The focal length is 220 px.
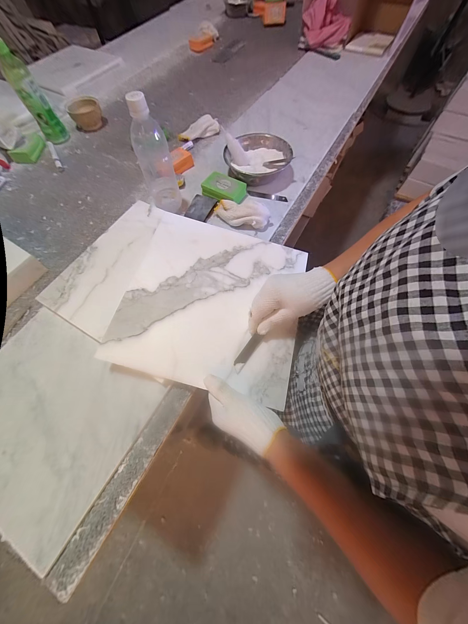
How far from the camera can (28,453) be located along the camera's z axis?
0.317 metres

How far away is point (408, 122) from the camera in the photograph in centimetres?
195.1

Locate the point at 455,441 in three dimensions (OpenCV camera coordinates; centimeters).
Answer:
(12.0, 7.1, 12.3)

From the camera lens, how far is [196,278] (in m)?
0.394

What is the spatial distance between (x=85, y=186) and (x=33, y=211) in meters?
0.141

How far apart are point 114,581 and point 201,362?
1.075 m

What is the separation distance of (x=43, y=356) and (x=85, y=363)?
8.1 centimetres

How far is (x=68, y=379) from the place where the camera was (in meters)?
0.358

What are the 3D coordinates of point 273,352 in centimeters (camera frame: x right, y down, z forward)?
(6.6, 6.7, 36.9)

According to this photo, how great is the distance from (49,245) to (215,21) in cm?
146.1

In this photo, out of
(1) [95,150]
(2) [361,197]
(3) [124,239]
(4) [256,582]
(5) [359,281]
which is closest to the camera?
(5) [359,281]

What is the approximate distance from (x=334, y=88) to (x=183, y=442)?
1486mm

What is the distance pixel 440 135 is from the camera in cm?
131.5

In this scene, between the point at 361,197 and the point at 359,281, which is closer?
the point at 359,281

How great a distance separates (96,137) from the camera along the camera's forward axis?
2.171 feet

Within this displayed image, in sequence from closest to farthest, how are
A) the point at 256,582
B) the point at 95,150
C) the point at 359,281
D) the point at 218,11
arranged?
the point at 359,281 → the point at 95,150 → the point at 256,582 → the point at 218,11

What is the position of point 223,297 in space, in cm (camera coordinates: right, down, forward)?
(-2.1, -2.6, 39.0)

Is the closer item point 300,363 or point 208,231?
point 300,363

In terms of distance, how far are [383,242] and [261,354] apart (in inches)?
8.98

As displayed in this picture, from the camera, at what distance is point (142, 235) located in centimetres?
45.4

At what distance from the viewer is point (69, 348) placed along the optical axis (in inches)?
14.88

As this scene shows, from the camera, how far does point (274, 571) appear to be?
82.2 centimetres

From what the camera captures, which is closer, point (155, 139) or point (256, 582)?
point (155, 139)
